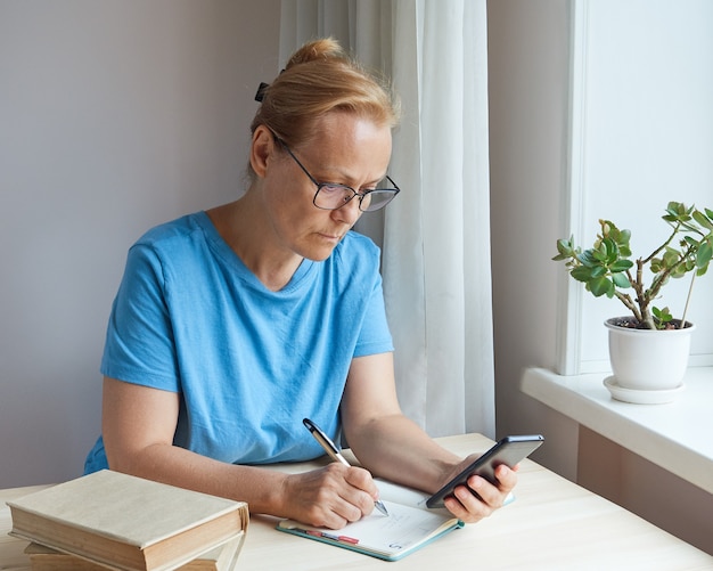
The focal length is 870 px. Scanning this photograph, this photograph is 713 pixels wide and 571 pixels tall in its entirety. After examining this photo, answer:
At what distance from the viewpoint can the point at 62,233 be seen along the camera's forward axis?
2.26 m

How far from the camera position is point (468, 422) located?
171cm

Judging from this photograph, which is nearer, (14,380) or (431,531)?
(431,531)

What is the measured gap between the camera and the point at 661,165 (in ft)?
5.30

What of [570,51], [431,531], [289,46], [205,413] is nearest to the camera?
[431,531]

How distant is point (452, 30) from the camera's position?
1576mm

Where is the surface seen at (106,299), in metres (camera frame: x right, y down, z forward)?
(-0.67, 0.04, 2.32)

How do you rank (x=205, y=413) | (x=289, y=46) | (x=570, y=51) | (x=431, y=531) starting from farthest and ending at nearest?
(x=289, y=46)
(x=570, y=51)
(x=205, y=413)
(x=431, y=531)

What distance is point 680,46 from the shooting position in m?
1.60

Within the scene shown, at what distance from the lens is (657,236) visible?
162 centimetres

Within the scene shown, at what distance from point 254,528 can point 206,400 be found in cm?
27

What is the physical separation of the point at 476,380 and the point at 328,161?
2.14 feet

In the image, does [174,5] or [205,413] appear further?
[174,5]

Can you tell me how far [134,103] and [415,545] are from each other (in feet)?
5.28

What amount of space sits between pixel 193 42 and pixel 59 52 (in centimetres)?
34

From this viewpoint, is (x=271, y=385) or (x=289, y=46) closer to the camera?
(x=271, y=385)

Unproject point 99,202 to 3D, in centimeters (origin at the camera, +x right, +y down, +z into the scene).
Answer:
(-68, -22, 228)

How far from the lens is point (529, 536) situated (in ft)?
3.57

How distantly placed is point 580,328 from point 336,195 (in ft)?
1.97

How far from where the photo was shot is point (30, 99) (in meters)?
2.20

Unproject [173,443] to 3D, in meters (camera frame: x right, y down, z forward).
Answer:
(-0.29, 0.25, 1.37)

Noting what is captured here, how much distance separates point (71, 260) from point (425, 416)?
1.13m

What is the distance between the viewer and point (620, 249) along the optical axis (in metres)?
1.41
